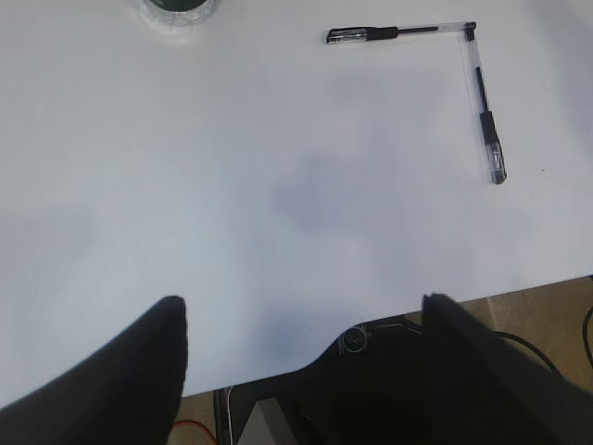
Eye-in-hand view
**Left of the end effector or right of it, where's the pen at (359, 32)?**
Right

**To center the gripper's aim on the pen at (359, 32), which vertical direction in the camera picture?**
Up

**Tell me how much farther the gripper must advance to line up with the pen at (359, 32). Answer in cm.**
33.8 centimeters

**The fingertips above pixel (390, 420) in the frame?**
Yes

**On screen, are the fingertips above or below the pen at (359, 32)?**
Below

